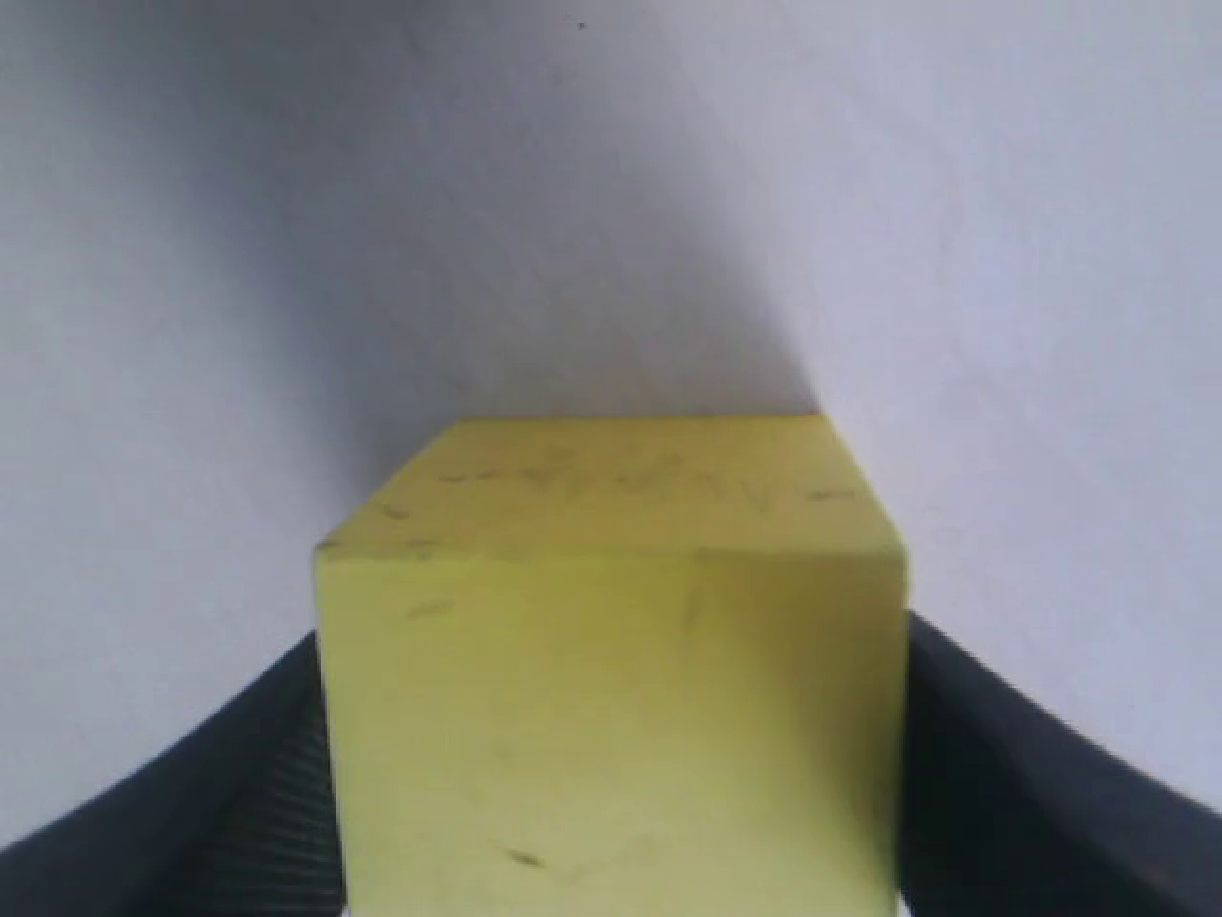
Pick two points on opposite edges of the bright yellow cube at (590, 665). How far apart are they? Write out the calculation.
Real size ≈ 6.0 cm
Endpoints: (321, 665), (905, 665)
Size in the image = 905 - 321 = 584 px
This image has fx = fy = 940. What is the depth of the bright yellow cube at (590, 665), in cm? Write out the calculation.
Depth = focal length * real size / size in the image = 940 * 6.0 / 584 = 9.7 cm
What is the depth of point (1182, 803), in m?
0.076
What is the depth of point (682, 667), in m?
0.096
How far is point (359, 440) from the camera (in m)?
0.158
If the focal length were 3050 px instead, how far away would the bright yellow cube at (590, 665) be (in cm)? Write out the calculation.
Depth = focal length * real size / size in the image = 3050 * 6.0 / 584 = 31.3 cm
